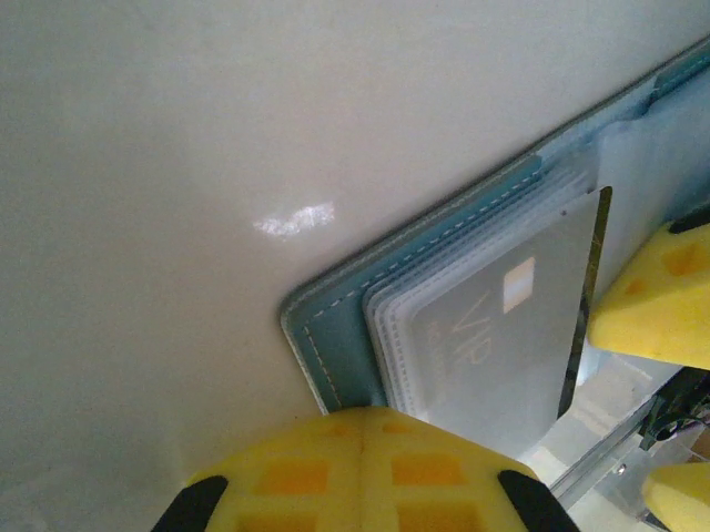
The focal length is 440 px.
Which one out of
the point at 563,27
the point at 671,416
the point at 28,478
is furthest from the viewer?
the point at 671,416

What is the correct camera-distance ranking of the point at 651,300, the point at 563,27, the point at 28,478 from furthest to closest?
the point at 651,300 → the point at 563,27 → the point at 28,478

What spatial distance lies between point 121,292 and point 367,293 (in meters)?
0.036

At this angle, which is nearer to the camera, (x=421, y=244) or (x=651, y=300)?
(x=421, y=244)

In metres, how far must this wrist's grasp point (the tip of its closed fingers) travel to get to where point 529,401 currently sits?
0.053

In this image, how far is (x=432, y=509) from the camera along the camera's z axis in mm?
58

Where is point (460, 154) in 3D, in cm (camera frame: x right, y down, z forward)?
(1.8, -1.9, 7.6)

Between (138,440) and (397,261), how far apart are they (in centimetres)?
4.8

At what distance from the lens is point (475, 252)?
76 mm

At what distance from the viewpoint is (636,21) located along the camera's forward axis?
0.290ft

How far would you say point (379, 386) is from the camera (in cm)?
8.5

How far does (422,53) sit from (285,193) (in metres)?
0.028

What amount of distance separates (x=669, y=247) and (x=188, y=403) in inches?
5.15

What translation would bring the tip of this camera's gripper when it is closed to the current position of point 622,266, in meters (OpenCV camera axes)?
(0.075, -0.035, 0.031)

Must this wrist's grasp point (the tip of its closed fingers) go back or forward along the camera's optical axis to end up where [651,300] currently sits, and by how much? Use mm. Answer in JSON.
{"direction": "forward", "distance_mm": 22}

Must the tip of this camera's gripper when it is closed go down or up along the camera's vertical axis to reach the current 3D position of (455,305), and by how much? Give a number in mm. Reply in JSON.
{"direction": "up", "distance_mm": 28}

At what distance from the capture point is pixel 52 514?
6.0cm

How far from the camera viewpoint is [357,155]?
0.063 metres

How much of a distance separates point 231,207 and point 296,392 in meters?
0.039

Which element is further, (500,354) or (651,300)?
(651,300)

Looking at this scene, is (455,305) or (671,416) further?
(671,416)

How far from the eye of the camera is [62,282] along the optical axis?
4.8 centimetres

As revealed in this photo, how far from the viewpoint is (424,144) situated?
0.228 ft

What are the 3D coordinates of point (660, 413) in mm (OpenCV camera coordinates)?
(235, 114, 332)

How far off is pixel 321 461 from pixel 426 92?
59 millimetres

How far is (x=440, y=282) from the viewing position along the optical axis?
73mm

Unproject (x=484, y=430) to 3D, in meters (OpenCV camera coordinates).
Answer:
(0.032, 0.042, 0.110)
